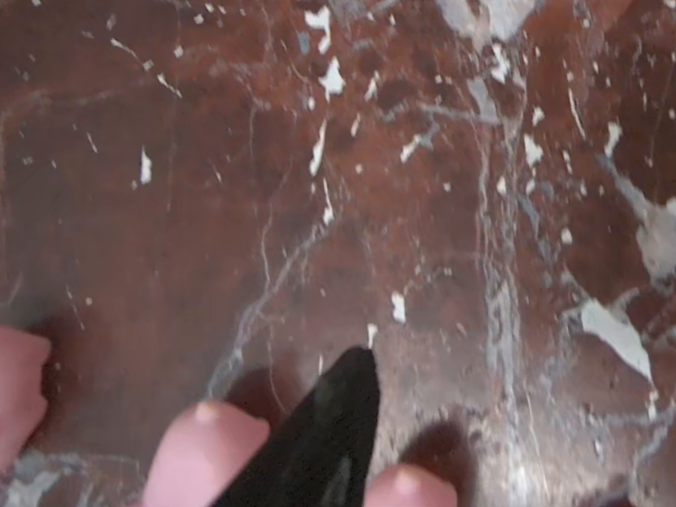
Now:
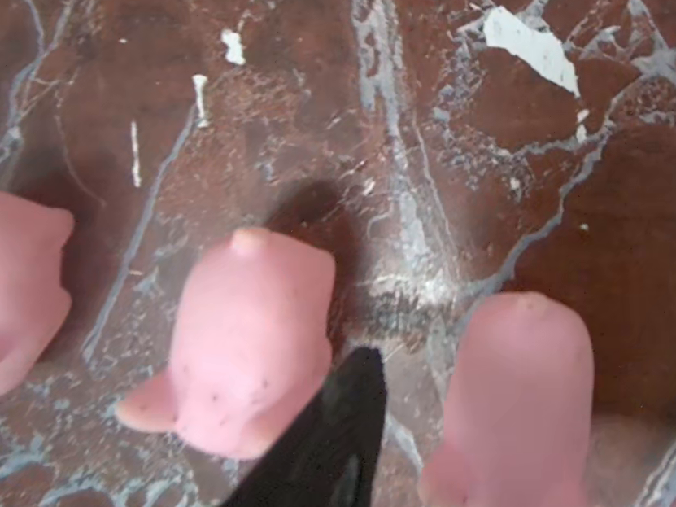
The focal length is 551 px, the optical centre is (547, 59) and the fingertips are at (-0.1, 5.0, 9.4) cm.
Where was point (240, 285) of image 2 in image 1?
out of view
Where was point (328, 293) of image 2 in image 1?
out of view
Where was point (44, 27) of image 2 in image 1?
[270, 275]
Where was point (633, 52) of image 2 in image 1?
out of view
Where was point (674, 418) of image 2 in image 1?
out of view
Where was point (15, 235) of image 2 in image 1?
[240, 445]
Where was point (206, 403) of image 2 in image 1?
out of view
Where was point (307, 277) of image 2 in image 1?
out of view
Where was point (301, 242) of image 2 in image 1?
[438, 480]
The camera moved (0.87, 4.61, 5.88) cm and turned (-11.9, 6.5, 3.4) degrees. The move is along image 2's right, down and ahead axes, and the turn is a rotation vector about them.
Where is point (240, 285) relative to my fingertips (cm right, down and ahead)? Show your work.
Match in image 1: out of view, so can't triangulate
Depth ≈ 11.2 cm
Right of the camera ≈ -6.2 cm
Down from the camera ≈ 4.3 cm
From the fingertips = (right, down, depth) − fingertips = (-6.2, 4.3, 11.2) − (-0.1, 5.0, 9.4) = (-6.1, -0.7, 1.8) cm
Between the fingers? no
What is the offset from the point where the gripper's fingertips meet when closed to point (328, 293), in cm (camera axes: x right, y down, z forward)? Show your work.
Match in image 1: out of view, so can't triangulate
Depth ≈ 12.5 cm
Right of the camera ≈ -5.0 cm
Down from the camera ≈ 5.0 cm
From the fingertips = (right, down, depth) − fingertips = (-5.0, 5.0, 12.5) − (-0.1, 5.0, 9.4) = (-4.9, 0.0, 3.1) cm
Between the fingers? no
